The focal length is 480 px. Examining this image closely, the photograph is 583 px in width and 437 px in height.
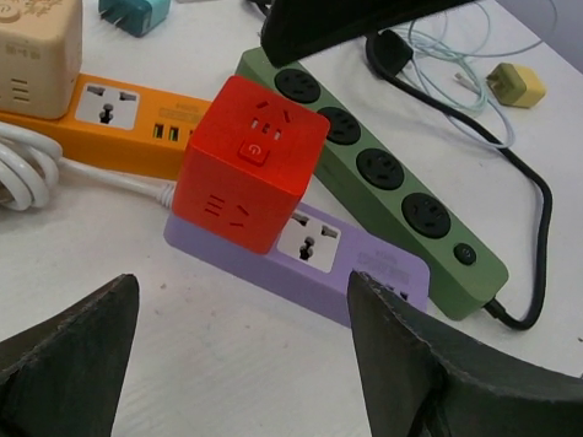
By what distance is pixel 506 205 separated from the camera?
0.413m

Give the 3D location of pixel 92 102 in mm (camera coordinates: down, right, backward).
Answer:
(-70, -120, -280)

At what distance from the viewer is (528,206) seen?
16.64 inches

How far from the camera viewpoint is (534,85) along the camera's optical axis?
50.0 centimetres

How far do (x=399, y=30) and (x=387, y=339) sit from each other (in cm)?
47.8

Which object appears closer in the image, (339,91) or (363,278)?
(363,278)

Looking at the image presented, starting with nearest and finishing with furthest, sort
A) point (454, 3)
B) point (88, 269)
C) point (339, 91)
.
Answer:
point (454, 3) < point (88, 269) < point (339, 91)

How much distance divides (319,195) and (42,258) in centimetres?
18.3

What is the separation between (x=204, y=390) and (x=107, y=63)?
0.245 metres

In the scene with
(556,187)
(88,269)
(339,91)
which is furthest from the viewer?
(556,187)

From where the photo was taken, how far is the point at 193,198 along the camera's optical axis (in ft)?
0.779

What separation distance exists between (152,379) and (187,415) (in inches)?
0.95

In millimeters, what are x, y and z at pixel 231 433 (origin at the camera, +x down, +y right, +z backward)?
(105, -30, -235)

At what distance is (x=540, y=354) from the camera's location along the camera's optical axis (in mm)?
331

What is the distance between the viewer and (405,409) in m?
0.096

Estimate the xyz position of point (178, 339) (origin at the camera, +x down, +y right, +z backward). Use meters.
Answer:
(0.063, -0.060, -0.251)

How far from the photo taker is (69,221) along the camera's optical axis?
26.5cm

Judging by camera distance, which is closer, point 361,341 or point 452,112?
point 361,341

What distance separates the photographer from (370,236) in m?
0.296

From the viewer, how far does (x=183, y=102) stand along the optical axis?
0.305m

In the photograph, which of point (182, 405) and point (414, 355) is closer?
point (414, 355)

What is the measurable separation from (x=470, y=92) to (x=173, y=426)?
1.402ft

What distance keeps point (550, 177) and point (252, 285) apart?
330mm
